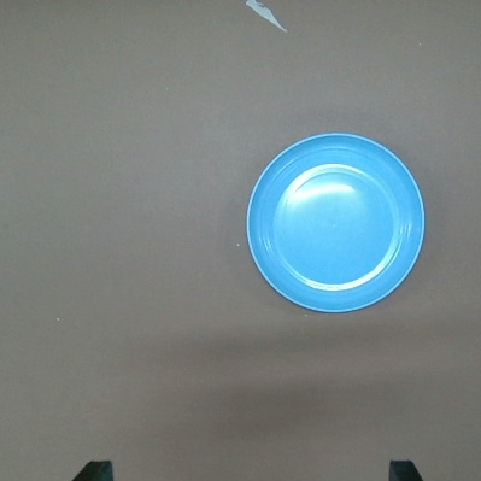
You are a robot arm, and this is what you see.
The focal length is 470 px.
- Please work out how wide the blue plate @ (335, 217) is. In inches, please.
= 7.7
